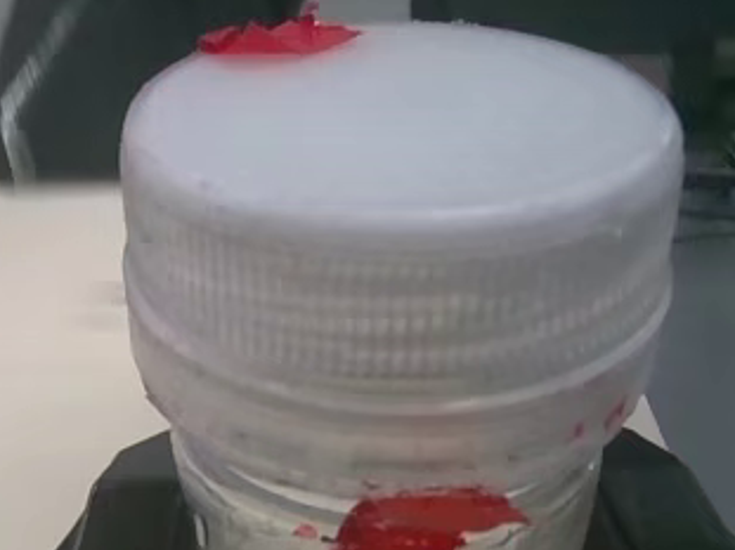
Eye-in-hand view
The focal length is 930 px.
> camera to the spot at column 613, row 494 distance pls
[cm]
7.0 centimeters
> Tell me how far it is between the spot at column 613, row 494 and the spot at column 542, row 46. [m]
0.034 meters
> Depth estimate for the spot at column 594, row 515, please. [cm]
6.9 centimeters
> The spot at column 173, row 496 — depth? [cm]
6.9 centimeters
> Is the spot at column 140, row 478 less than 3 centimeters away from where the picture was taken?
nope
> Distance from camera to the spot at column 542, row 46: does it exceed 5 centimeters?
yep
